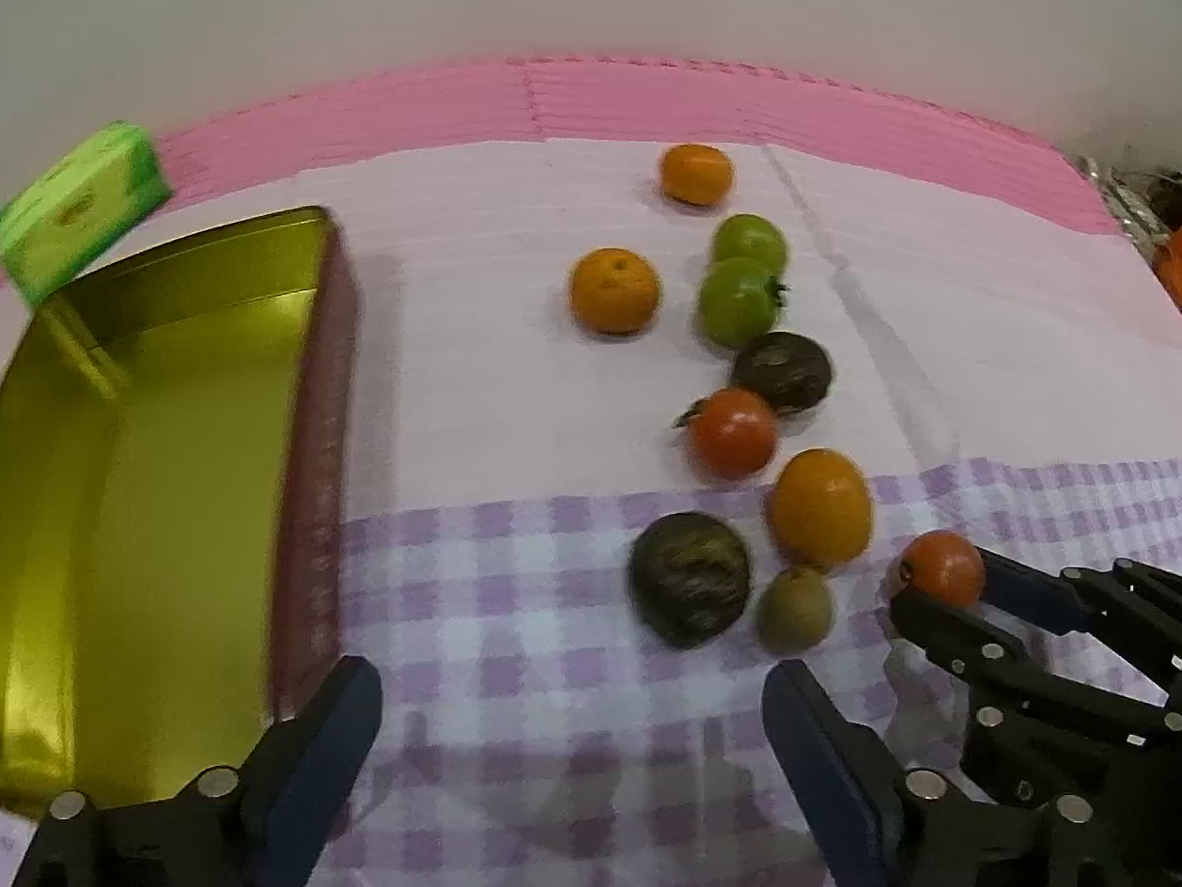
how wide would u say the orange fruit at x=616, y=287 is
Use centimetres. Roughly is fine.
4 cm
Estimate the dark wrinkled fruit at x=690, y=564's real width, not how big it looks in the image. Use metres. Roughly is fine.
0.04 m
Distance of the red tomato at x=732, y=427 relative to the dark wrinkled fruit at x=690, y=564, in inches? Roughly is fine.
2 in
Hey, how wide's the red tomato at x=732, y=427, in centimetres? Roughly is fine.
3 cm
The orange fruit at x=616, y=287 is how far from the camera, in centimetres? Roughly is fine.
21 cm
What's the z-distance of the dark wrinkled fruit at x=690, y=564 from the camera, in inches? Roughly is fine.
6 in
